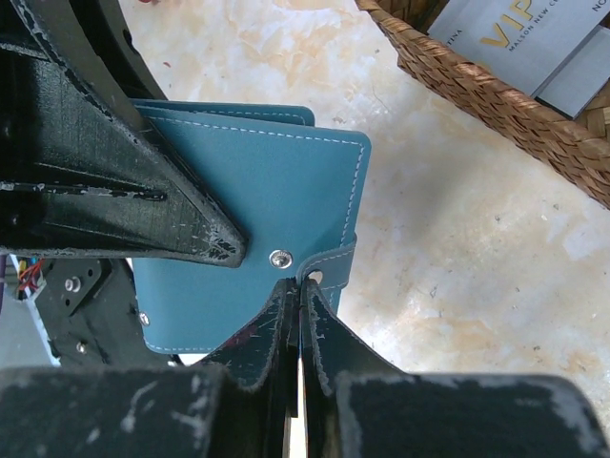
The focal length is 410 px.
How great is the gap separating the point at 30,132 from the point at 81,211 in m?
0.028

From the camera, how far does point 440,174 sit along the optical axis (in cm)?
21.9

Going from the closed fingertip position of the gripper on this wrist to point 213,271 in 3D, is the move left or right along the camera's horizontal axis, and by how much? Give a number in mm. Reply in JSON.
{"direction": "left", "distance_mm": 33}

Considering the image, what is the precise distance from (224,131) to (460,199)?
0.440ft

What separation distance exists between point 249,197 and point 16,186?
0.069 metres

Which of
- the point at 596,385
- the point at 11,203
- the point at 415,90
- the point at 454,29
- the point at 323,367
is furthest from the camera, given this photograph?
the point at 415,90

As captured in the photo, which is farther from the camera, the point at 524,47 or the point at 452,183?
the point at 452,183

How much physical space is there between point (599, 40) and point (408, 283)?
143 millimetres

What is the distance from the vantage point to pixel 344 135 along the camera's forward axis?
0.446 feet

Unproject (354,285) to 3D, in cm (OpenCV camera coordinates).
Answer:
(2.9, 3.3, 24.0)

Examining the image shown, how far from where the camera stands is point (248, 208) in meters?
0.146

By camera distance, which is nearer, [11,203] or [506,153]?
[11,203]

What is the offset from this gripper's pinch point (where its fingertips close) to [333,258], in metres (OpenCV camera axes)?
(0.012, -0.011, 0.001)

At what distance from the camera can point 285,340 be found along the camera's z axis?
92 millimetres

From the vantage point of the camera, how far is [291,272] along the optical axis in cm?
15.8

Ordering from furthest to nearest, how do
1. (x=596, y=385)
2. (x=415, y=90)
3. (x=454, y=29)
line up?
(x=415, y=90)
(x=454, y=29)
(x=596, y=385)

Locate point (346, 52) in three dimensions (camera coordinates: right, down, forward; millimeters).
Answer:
(25, -106, 249)

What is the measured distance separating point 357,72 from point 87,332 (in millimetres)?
300

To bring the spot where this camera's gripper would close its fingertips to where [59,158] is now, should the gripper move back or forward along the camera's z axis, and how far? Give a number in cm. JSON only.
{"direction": "back", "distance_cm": 2.2}

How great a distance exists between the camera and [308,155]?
0.453 feet

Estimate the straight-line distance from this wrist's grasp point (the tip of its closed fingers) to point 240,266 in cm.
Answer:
2.5

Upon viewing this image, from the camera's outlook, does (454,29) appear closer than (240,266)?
No

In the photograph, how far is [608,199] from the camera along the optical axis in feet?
0.534

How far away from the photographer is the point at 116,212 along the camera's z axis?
0.138m

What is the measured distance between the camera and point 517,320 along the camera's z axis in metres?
0.198

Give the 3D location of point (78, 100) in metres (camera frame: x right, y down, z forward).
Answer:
(-0.065, -0.037, 0.118)

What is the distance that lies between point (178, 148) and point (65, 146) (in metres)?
0.033
